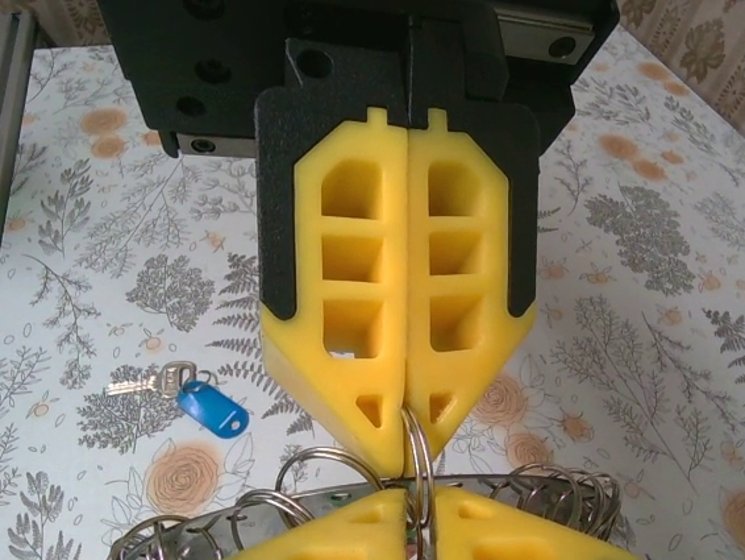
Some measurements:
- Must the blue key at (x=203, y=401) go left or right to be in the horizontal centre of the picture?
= right
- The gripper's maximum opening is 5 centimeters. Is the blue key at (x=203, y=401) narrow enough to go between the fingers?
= Yes
